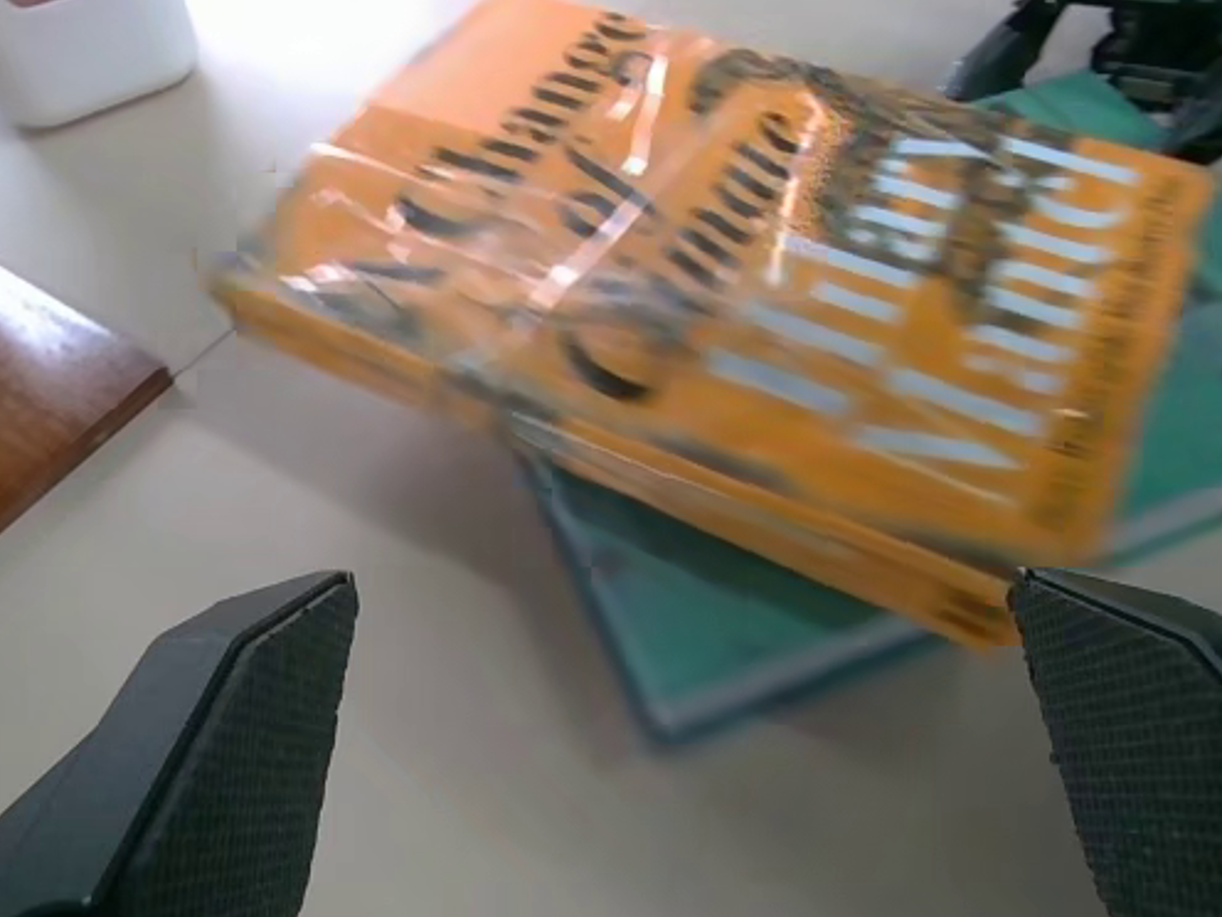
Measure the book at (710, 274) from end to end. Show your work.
Real span ≈ 20.0 cm
Opposite edges: (328, 140), (1140, 425)
Span in pixels = sqrt((1140 - 328)^2 + (425 - 140)^2) = 861 px
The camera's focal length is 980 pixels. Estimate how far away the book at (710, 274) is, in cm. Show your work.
Distance from the camera = focal length * real span / span in pixels = 980 * 20.0 / 861 = 22.8 cm
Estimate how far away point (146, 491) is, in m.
0.262
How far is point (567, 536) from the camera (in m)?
0.222
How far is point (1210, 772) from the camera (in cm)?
7.0
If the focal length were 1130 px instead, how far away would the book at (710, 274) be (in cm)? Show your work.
Distance from the camera = focal length * real span / span in pixels = 1130 * 20.0 / 861 = 26.2 cm
